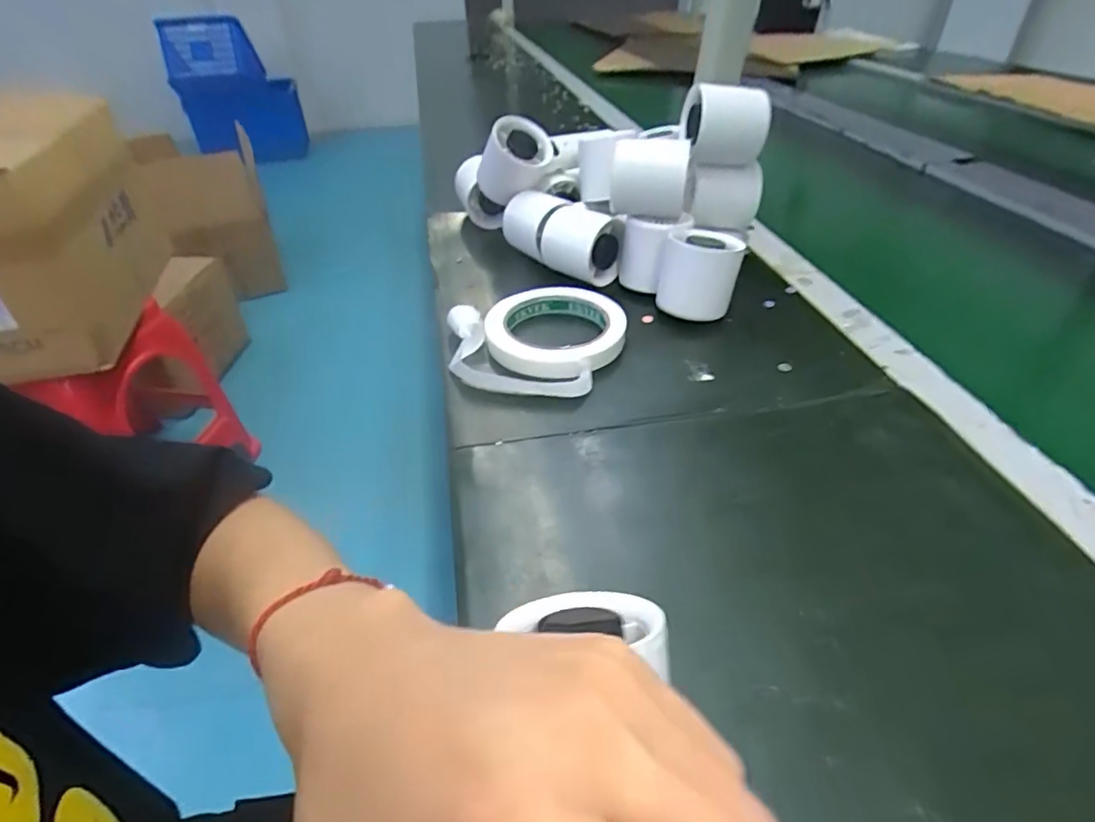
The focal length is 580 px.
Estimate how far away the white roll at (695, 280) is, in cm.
46.3
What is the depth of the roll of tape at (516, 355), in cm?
44.2
